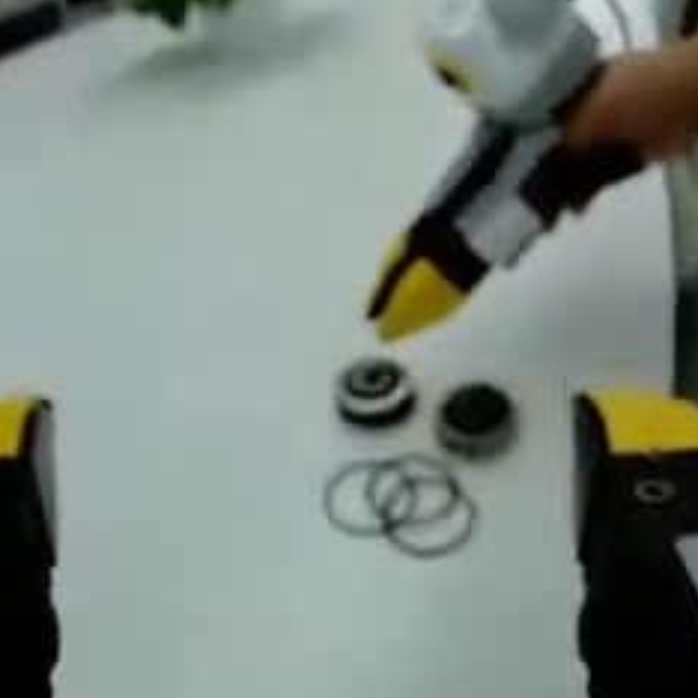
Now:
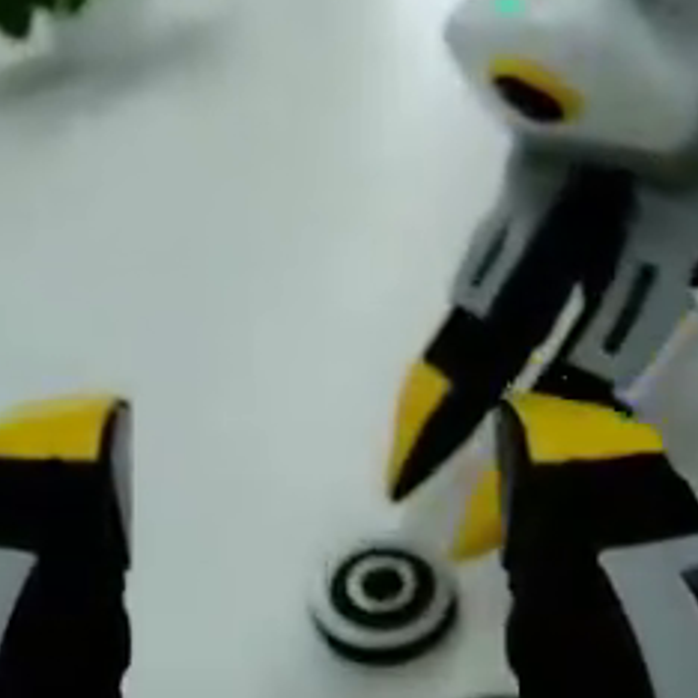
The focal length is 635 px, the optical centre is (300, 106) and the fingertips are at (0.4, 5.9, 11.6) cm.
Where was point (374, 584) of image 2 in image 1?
[367, 377]
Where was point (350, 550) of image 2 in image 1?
[357, 361]
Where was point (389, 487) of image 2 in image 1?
[368, 312]
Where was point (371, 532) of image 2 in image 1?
[369, 352]
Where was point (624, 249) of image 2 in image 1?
[499, 171]
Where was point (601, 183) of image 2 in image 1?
[505, 133]
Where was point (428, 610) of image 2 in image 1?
[394, 391]
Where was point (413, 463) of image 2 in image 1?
[379, 297]
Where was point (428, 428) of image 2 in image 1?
[389, 277]
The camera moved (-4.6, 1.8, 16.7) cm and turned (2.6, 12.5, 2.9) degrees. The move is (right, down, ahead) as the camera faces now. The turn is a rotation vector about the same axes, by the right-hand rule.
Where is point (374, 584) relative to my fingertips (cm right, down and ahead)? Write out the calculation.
Same point in image 1: (367, 377)
Lens distortion: too large to triangulate
Depth by eye: about 14.6 cm
Right of the camera: about 2.2 cm
Down from the camera: about 13.9 cm
Offset = (right, down, depth) - fingertips = (2.2, 13.9, 14.6) - (0.4, 5.9, 11.6) = (1.8, 8.0, 3.0) cm
Is that point where the fingertips would close? no
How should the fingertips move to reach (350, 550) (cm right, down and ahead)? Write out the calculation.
Same point in image 1: (357, 361)
Lens distortion: too large to triangulate
Depth by eye: about 15.8 cm
Right of the camera: about 1.5 cm
Down from the camera: about 13.4 cm
Offset = (right, down, depth) - fingertips = (1.5, 13.4, 15.8) - (0.4, 5.9, 11.6) = (1.1, 7.5, 4.2) cm
Is that point where the fingertips would close? no
